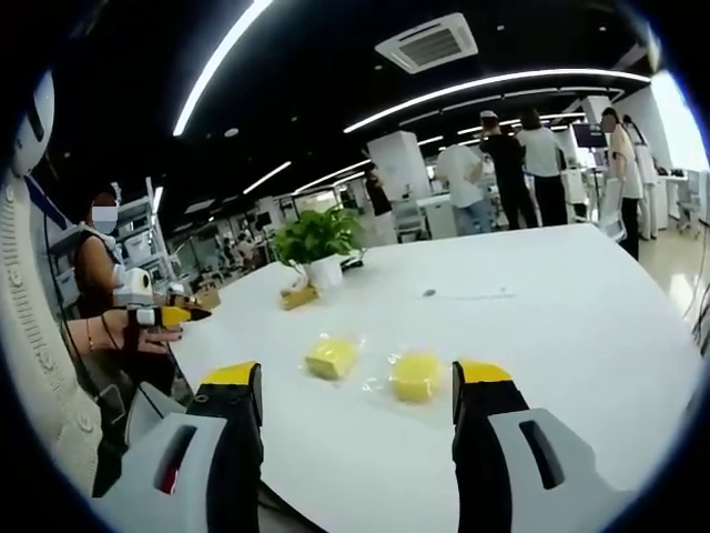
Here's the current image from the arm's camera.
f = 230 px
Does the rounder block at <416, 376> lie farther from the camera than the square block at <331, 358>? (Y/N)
N
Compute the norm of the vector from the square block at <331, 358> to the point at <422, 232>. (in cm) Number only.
330.3
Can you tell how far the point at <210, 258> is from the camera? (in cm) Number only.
506.2
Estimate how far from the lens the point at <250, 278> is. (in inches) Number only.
67.4
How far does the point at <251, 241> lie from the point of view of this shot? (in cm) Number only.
544.5
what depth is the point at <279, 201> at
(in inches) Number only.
220.3
